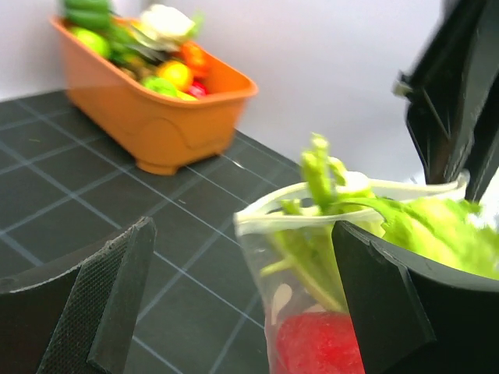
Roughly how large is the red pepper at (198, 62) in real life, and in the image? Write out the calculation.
Actual span ≈ 8.0 cm
Edges: (184, 44), (207, 74)
Span in the image = sqrt((207 - 184)^2 + (74 - 44)^2) = 38 px
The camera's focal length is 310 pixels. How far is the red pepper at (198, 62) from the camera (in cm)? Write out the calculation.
Depth = focal length * actual span / span in the image = 310 * 8.0 / 38 = 65.3 cm
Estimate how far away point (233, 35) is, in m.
0.74
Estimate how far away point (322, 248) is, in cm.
14.3
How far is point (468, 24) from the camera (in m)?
0.17
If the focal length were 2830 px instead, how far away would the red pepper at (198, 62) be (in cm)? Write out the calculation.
Depth = focal length * actual span / span in the image = 2830 * 8.0 / 38 = 595.8 cm
